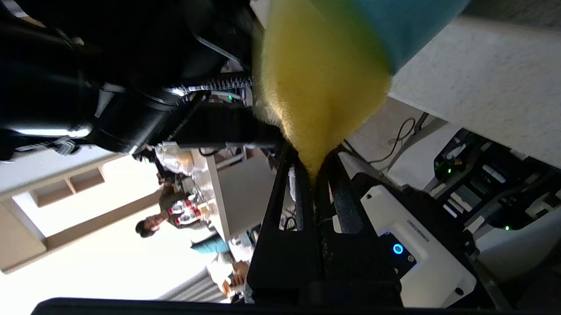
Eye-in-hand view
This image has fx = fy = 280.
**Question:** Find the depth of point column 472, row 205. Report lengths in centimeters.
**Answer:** 84.1

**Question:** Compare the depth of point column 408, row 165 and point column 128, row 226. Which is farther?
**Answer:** point column 128, row 226

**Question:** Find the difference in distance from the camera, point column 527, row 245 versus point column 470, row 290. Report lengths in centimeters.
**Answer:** 46.2

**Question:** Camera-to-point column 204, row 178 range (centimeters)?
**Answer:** 153.2

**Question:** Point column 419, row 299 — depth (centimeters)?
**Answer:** 30.7

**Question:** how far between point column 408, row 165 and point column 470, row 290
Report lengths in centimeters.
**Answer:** 79.8

